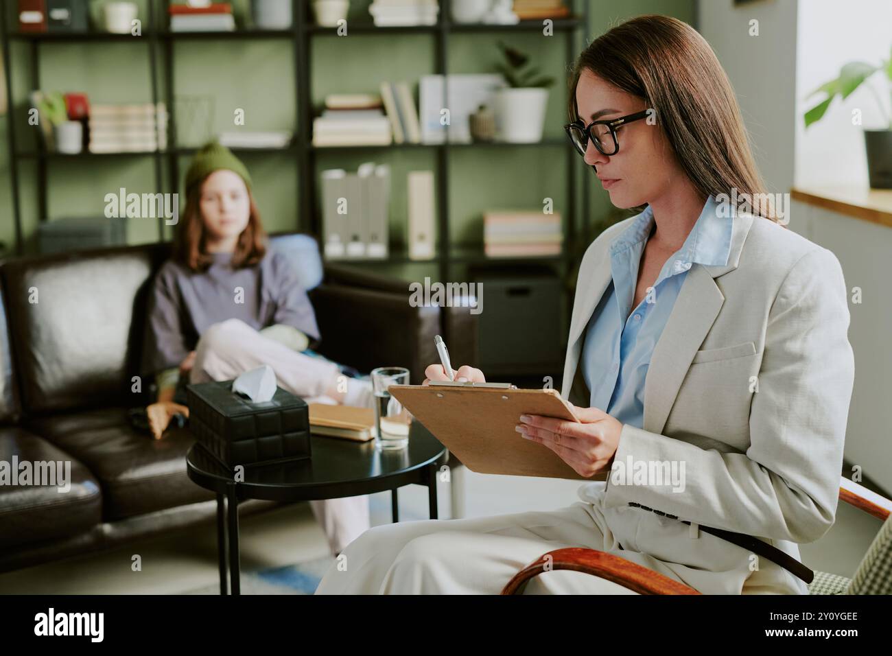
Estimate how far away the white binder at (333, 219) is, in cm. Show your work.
Opposite edges: (333, 169), (335, 259)
Physical size: about 38.5 cm
Apparent size = sqrt((335 - 333)^2 + (259 - 169)^2) = 90 px
Focal length: about 970 px
Distance = focal length * physical size / apparent size = 970 * 38.5 / 90 = 414.9 cm
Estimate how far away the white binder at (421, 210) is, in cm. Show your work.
Opposite edges: (421, 170), (422, 260)
Physical size: about 38.2 cm
Apparent size = sqrt((422 - 421)^2 + (260 - 170)^2) = 90 px
Distance = focal length * physical size / apparent size = 970 * 38.2 / 90 = 411.7 cm
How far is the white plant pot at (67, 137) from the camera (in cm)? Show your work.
Opposite edges: (68, 120), (68, 154)
Physical size: about 14.4 cm
Apparent size = 154 - 120 = 34 px
Distance = focal length * physical size / apparent size = 970 * 14.4 / 34 = 410.8 cm
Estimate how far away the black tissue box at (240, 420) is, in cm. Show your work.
Opposite edges: (189, 424), (310, 424)
Physical size: about 23.0 cm
Apparent size = 310 - 189 = 121 px
Distance = focal length * physical size / apparent size = 970 * 23.0 / 121 = 184.4 cm
